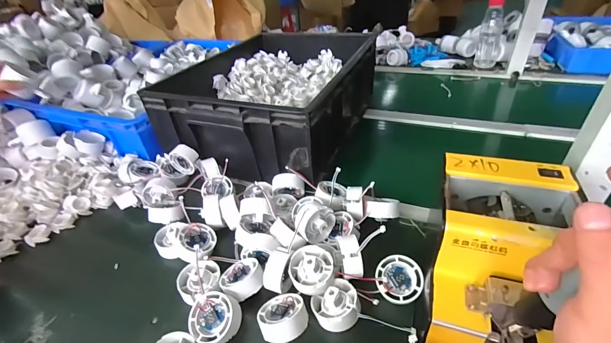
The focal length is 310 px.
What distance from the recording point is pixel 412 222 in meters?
0.48

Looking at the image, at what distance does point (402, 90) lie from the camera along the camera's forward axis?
43.62 inches

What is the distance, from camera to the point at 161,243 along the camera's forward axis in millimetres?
473

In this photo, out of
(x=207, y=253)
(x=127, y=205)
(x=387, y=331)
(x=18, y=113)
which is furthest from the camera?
(x=18, y=113)

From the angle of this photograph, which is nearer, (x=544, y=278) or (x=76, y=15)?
(x=544, y=278)

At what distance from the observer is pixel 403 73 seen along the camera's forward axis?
106.0 cm

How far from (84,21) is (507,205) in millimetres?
1299

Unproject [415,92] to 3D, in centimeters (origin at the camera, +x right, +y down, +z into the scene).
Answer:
(38.7, -27.8, 108.7)

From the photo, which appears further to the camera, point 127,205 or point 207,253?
point 127,205

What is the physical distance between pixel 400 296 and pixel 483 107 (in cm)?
94.3

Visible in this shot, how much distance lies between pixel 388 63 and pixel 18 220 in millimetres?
1056

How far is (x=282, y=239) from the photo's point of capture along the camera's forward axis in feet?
1.39

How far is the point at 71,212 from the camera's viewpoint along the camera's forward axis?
0.55 m

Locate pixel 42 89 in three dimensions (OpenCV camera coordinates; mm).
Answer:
(-590, -183, 690)

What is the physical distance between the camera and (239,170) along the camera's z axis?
64.7 centimetres

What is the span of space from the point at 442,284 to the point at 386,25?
246.2cm

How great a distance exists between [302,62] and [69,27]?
2.519 feet

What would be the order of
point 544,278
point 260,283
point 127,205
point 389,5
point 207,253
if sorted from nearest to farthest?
point 544,278
point 260,283
point 207,253
point 127,205
point 389,5

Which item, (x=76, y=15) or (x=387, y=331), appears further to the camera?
(x=76, y=15)

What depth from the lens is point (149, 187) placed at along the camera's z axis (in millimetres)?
545

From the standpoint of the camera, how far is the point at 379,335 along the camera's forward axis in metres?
0.34

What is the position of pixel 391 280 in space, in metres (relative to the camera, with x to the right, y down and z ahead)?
(0.104, 0.131, 0.372)

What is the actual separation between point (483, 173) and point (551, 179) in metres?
0.06
